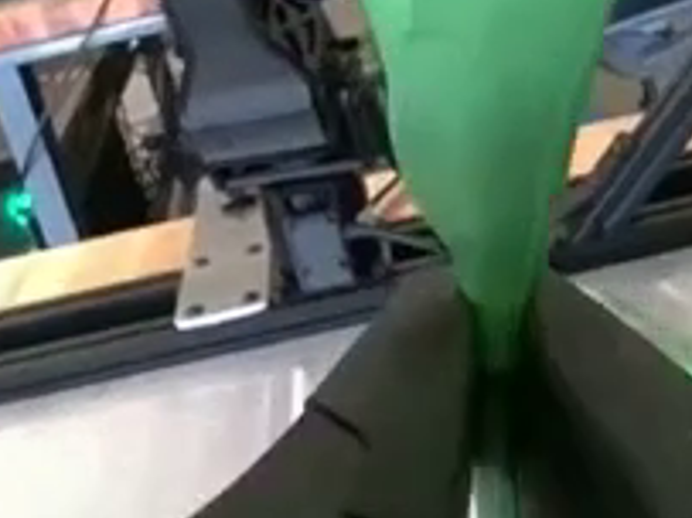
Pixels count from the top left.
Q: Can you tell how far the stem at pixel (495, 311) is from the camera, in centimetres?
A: Its depth is about 9.3 centimetres.
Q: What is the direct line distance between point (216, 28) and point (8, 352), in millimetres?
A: They're about 244 millimetres apart.
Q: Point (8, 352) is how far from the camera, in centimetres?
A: 62.2 centimetres, roughly.
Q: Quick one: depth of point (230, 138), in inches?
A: The depth is 20.6 inches.
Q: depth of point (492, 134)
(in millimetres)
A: Approximately 90 millimetres.
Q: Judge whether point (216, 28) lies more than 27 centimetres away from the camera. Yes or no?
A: Yes
